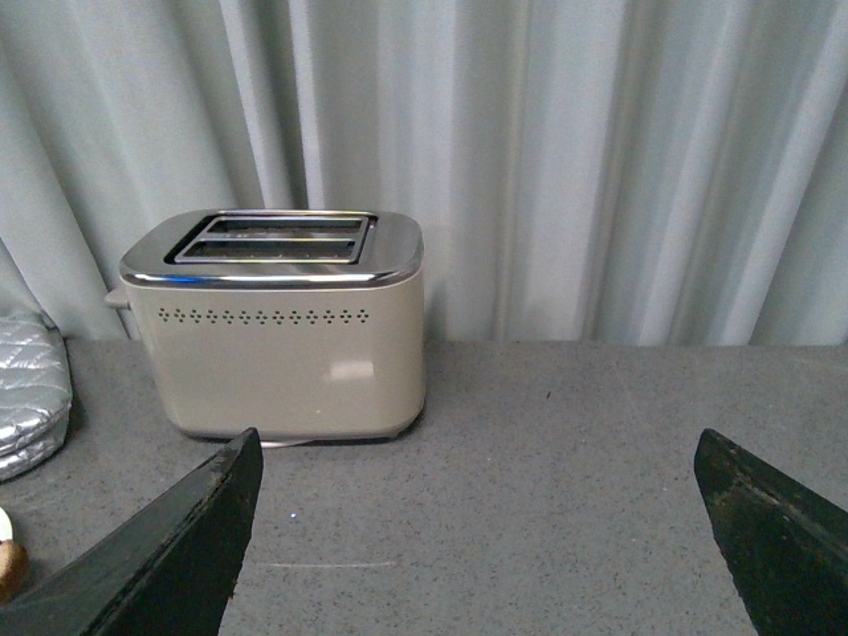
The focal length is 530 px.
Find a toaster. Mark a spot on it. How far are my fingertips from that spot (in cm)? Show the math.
Where the fingertips would meet: at (466, 443), depth ≈ 10.0 cm
Toaster: at (281, 317), depth ≈ 41.4 cm
Ahead = object depth - fingertip depth = 41.4 - 10.0 = 31.4 cm
Right of the fingertips ≈ -12.0 cm
Down from the fingertips ≈ -2.8 cm
Straight-line distance = √(ahead² + right² + down²) = √(31.4² + (-12.0)² + (-2.8)²) = 33.7 cm
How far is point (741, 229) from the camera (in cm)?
60.2
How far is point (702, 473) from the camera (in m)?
0.097
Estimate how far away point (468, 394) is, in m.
0.565
